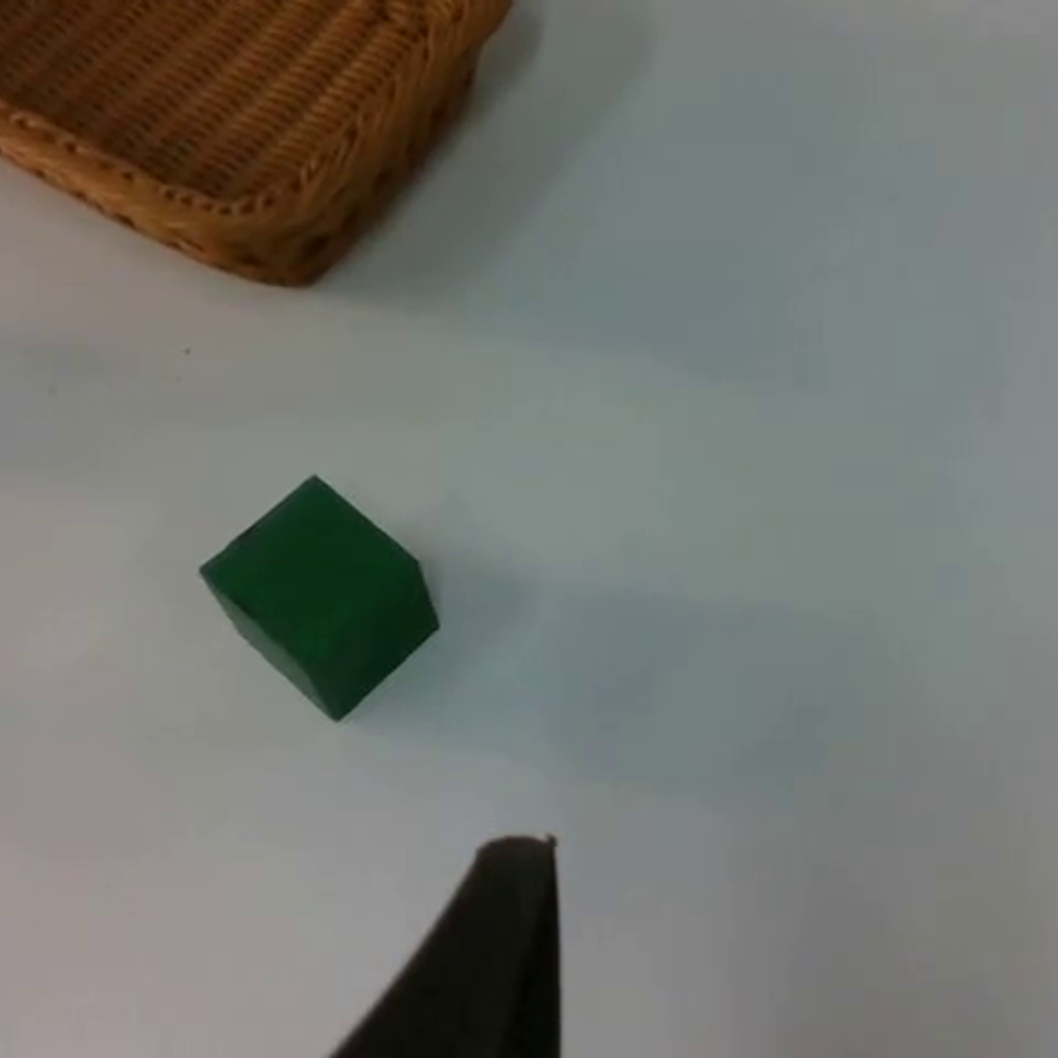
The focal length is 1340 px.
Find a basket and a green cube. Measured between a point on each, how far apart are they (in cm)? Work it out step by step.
Basket: at (179, 210), depth ≈ 47.6 cm
Green cube: at (320, 596), depth ≈ 42.0 cm
Gap across the image ≈ 14.8 cm
Depth gap = 47.6 - 42.0 = 5.6 cm
Straight-line distance = √(gap across the image² + depth gap²) = √(14.8² + 5.6²) = 15.8 cm
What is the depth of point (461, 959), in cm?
9.3
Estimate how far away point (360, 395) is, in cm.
51.4
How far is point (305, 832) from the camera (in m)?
0.43
